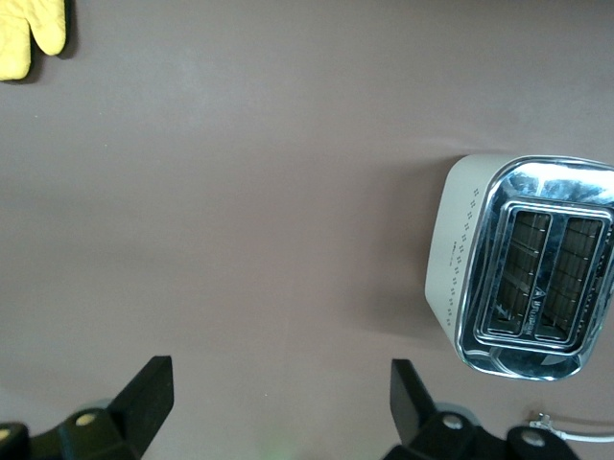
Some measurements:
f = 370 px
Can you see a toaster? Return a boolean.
true
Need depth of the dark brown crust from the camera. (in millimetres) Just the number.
no dark brown crust visible
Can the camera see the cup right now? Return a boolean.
false
